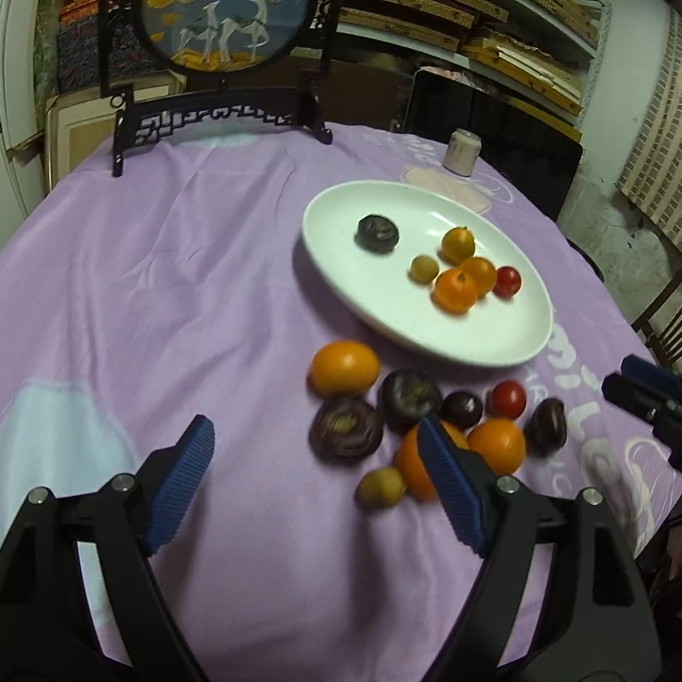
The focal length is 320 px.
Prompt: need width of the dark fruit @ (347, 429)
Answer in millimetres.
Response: roughly 40 millimetres

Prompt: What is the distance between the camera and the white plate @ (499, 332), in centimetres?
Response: Depth: 25.5 centimetres.

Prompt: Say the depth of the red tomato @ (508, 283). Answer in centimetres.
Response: Estimated at 27.3 centimetres.

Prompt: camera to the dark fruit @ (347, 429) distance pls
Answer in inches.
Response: Close to 6.6 inches.

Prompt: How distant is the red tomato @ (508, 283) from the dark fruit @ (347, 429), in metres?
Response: I get 0.225 metres.

